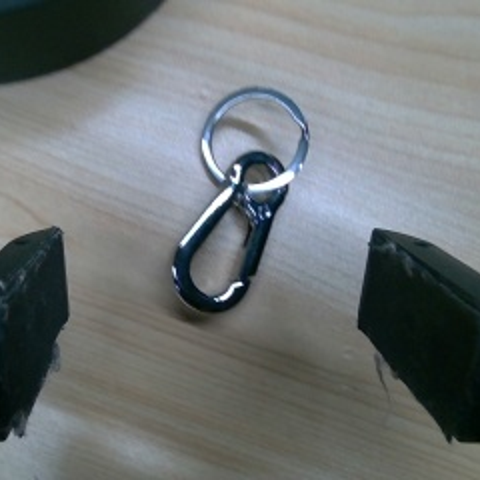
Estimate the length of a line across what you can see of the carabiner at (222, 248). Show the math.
Real span ~ 5.0 cm
Edges: (193, 307), (269, 154)
Span in pixels = sqrt((269 - 193)**2 + (307 - 154)**2) = 171 px
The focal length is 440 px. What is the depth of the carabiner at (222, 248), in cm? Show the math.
Depth = focal length * real span / span in pixels = 440 * 5.0 / 171 = 12.9 cm
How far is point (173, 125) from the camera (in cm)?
13.0
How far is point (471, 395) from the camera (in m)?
0.067
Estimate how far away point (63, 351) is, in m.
0.116
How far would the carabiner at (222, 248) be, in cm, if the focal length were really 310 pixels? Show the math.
Depth = focal length * real span / span in pixels = 310 * 5.0 / 171 = 9.1 cm
